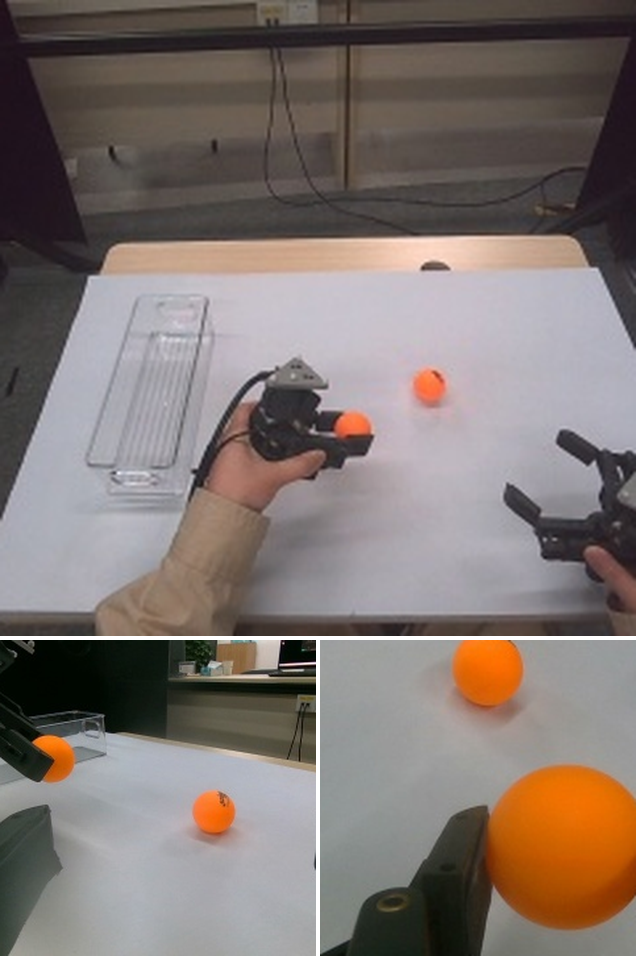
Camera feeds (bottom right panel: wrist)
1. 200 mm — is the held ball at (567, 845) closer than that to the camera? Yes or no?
Yes.
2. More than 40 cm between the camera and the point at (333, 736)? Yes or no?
No.
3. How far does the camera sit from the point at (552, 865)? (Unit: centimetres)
6.9 cm.
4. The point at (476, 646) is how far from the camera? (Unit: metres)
0.206 m.
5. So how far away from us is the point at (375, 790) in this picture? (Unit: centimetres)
18.9 cm.
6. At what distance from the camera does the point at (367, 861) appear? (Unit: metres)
0.168 m.
